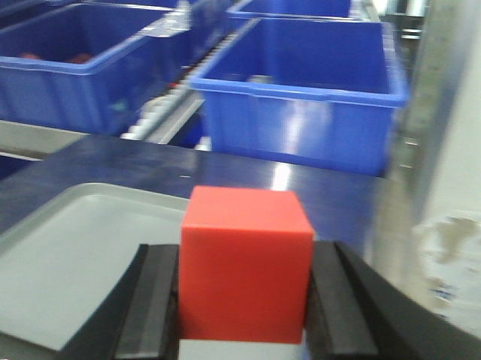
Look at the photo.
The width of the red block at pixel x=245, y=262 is 34 mm.
